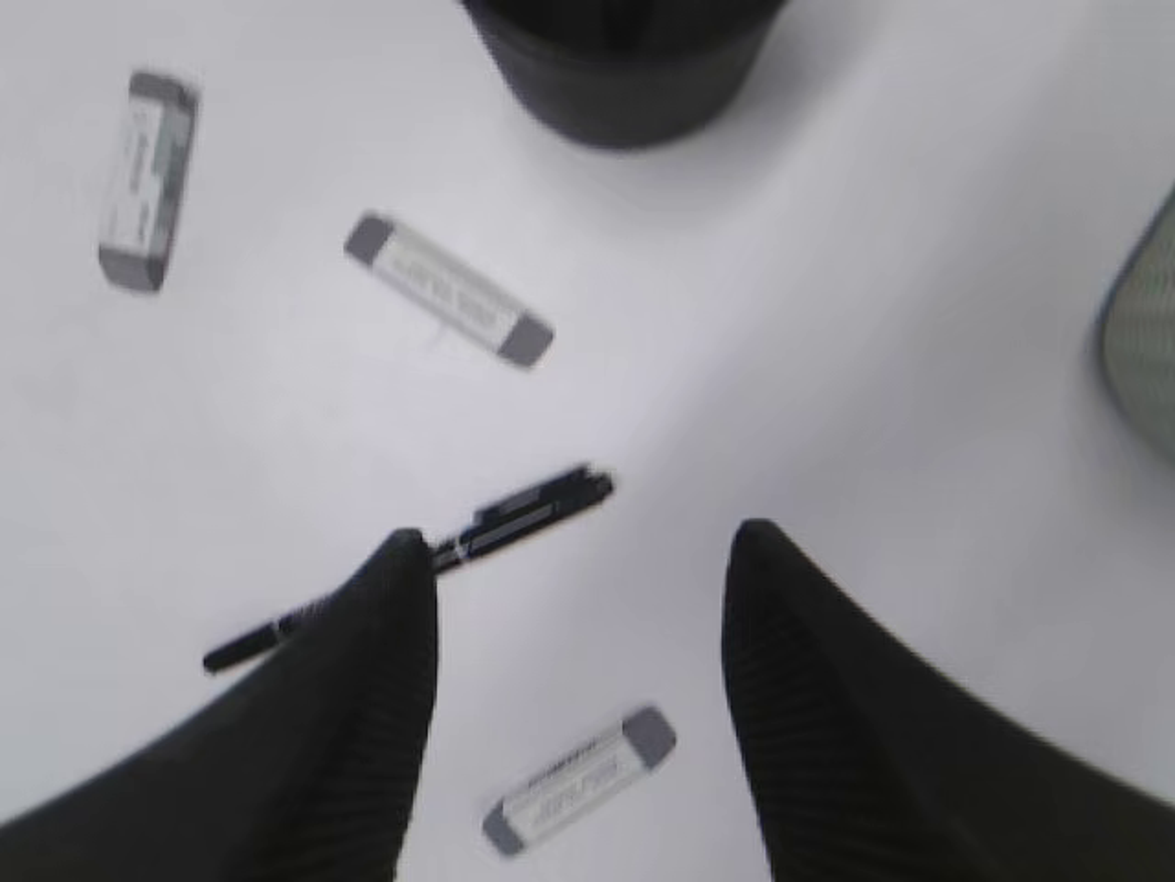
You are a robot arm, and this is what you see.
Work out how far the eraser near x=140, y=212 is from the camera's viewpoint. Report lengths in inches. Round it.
roughly 10 inches
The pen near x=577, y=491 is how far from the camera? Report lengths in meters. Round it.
roughly 0.27 meters
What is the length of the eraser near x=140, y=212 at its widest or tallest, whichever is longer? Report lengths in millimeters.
roughly 61 millimeters
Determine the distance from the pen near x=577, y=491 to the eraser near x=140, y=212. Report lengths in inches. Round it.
roughly 6 inches
